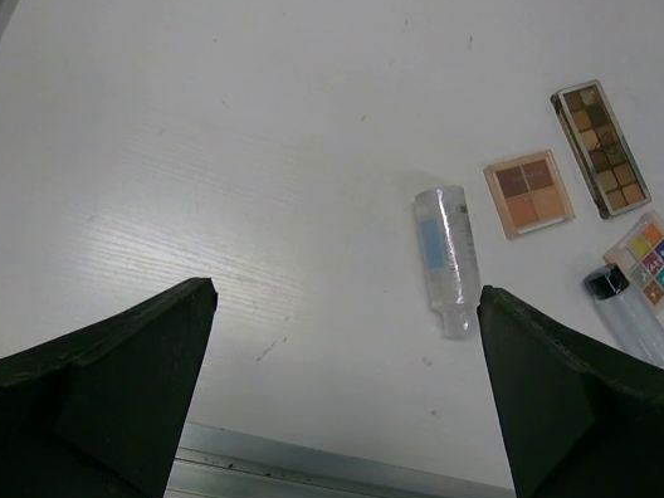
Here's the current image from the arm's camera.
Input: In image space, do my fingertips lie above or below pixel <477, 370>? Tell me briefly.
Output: In the photo, the fingertips are above pixel <477, 370>.
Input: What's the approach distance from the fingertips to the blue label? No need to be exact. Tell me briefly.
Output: 173 millimeters or so.
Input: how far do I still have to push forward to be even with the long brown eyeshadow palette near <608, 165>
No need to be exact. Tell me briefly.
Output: 268 millimeters from the fingertips.
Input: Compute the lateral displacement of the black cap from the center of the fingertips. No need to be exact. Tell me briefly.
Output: Maybe 210 millimeters to the right.
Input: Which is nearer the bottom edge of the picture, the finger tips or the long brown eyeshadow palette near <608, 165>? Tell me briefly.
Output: The finger tips are closer to the bottom edge than the long brown eyeshadow palette near <608, 165>.
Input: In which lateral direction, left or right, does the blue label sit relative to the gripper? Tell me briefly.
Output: right
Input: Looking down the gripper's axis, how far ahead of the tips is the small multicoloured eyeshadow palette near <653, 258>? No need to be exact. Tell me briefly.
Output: 197 millimeters from the fingertips.
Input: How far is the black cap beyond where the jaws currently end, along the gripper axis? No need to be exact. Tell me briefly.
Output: 156 millimeters or so.
